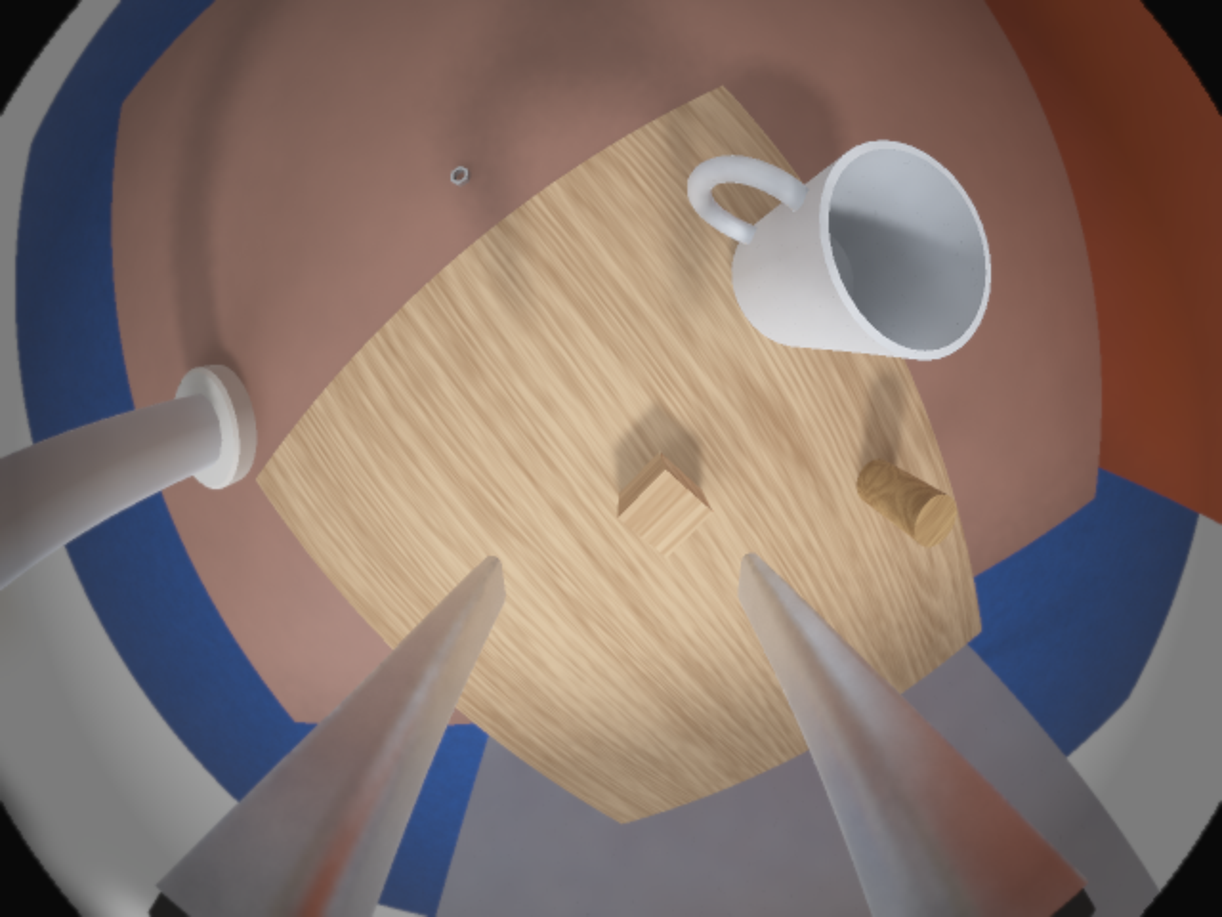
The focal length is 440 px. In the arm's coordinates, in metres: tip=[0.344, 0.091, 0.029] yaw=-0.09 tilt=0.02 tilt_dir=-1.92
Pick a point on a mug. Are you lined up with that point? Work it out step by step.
Mug: pixel (879, 245)
Where the gripper would land: (621, 474)
Error right in the image ≈ 0.123 m
Error up in the image ≈ 0.123 m
Image right, in the arm's axes = (cos(yaw), sin(yaw)) = (cos(-0.09), sin(-0.09)) = (0.996, -0.090)
Image up, in the arm's axes = (-sin(yaw), cos(yaw)) = (0.090, 0.996)
Move = error right × image right + error up × image up = 0.123 × (0.996, -0.090) + 0.123 × (0.090, 0.996) = (0.134, 0.111) m
Goal = tip + move = (0.344, 0.091) + (0.134, 0.111) = (0.478, 0.202) m
Distance to move = √(0.134² + 0.111²) = 0.174 m
Lined up (within 0.02 m)? 0.174 ≥ 0.02, so no
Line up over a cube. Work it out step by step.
Cube: pixel (663, 505)
Where the gripper would land: (621, 474)
Error right in the image ≈ 0.020 m
Error up in the image ≈ -0.005 m
Image right, in the arm's axes = (cos(yaw), sin(yaw)) = (cos(-0.09), sin(-0.09)) = (0.996, -0.090)
Image up, in the arm's axes = (-sin(yaw), cos(yaw)) = (0.090, 0.996)
Move = error right × image right + error up × image up = 0.020 × (0.996, -0.090) + (-0.005) × (0.090, 0.996) = (0.019, -0.007) m
Goal = tip + move = (0.344, 0.091) + (0.019, -0.007) = (0.363, 0.084) m
Distance to move = √(0.019² + (-0.007)²) = 0.02025 m
Lined up before the move (within 0.02 m)? 0.02025 ≥ 0.02, so no
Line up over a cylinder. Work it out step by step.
Cylinder: pixel (907, 501)
Where the gripper would land: (621, 474)
Error right in the image ≈ 0.143 m
Error up in the image ≈ 0.000 m
Image right, in the arm's axes = (cos(yaw), sin(yaw)) = (cos(-0.09), sin(-0.09)) = (0.996, -0.090)
Image up, in the arm's axes = (-sin(yaw), cos(yaw)) = (0.090, 0.996)
Move = error right × image right + error up × image up = 0.143 × (0.996, -0.090) + 0.000 × (0.090, 0.996) = (0.142, -0.013) m
Goal = tip + move = (0.344, 0.091) + (0.142, -0.013) = (0.486, 0.078) m
Distance to move = √(0.142² + (-0.013)²) = 0.143 m
Lined up before the move (within 0.02 m)? 0.143 ≥ 0.02, so no
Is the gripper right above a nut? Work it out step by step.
Nut: pixel (459, 170)
Where the gripper would land: (621, 474)
Error right in the image ≈ -0.085 m
Error up in the image ≈ 0.170 m
Image right, in the arm's axes = (cos(yaw), sin(yaw)) = (cos(-0.09), sin(-0.09)) = (0.996, -0.090)
Image up, in the arm's axes = (-sin(yaw), cos(yaw)) = (0.090, 0.996)
Move = error right × image right + error up × image up = -0.085 × (0.996, -0.090) + 0.170 × (0.090, 0.996) = (-0.069, 0.177) m
Goal = tip + move = (0.344, 0.091) + (-0.069, 0.177) = (0.275, 0.268) m
Distance to move = √((-0.069)² + 0.177²) = 0.190 m
Lined up (within 0.02 m)? 0.190 ≥ 0.02, so no
